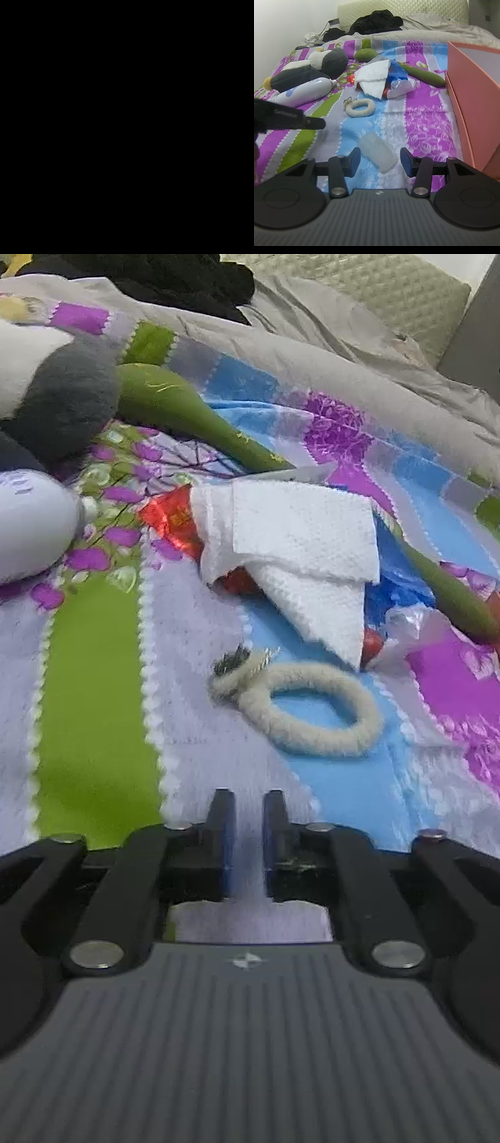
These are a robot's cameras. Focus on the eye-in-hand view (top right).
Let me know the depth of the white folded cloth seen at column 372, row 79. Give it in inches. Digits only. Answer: 13.0
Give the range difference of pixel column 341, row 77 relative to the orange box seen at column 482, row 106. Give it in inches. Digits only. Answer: 12.9
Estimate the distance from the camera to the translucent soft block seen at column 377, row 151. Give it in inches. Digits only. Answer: 7.6
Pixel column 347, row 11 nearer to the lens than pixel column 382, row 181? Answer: no
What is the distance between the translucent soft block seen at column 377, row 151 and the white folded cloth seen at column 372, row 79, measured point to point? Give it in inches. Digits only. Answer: 7.9
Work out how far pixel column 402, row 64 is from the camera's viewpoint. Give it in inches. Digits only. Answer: 16.1
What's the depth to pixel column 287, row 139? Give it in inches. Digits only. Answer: 9.9
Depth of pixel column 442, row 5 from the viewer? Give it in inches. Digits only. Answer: 46.3
